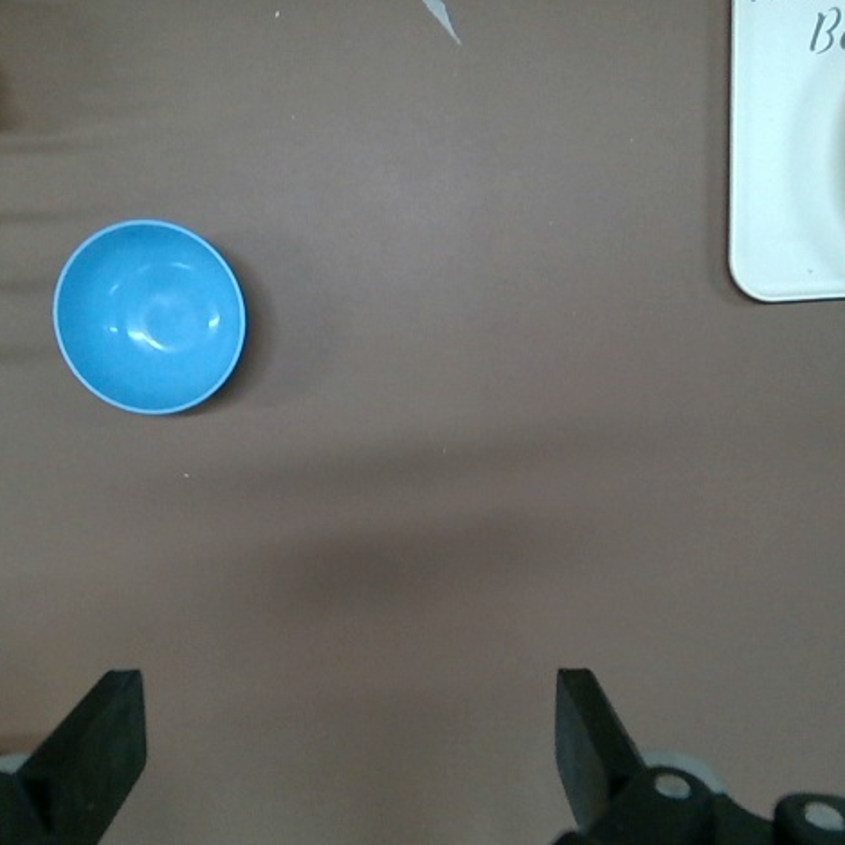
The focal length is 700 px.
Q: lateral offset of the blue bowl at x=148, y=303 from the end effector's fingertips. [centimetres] 17.5 cm to the left.
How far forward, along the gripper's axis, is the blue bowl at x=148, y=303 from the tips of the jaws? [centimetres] 36.5 cm.
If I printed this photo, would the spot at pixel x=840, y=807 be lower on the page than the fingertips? Yes.
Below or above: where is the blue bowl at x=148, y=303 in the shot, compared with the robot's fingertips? Above.
